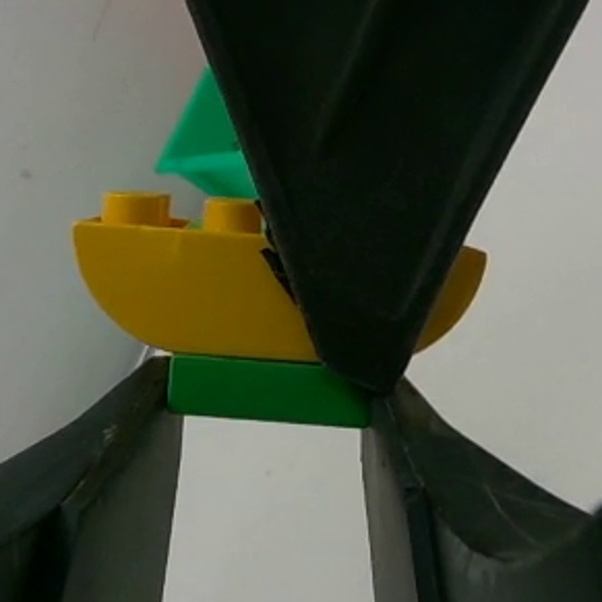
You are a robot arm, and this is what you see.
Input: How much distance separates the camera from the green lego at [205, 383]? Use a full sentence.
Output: The picture puts the green lego at [205, 383] at a depth of 4.9 in.
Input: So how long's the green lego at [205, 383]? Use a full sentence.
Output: Tip to tip, the green lego at [205, 383] measures about 1.2 in.
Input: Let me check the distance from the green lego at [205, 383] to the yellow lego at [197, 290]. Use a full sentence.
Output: Between the green lego at [205, 383] and the yellow lego at [197, 290], the distance is 0.6 in.
